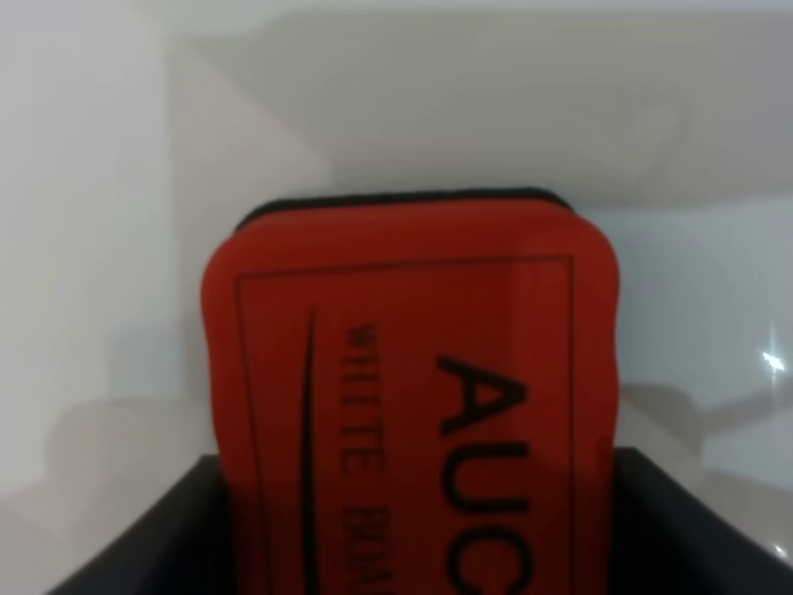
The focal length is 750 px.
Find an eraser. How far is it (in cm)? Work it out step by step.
Position in the image: (409, 397)
Edges: (212, 396), (616, 396)
Size in pixels = 616 − 212 = 404 px
True size ≈ 5.0 cm
Distance from the camera = focal length × true size ÷ size in pixels = 750 × 5.0 ÷ 404 = 9.3 cm
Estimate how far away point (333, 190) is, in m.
0.12
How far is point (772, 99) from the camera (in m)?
0.12
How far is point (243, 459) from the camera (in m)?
0.10
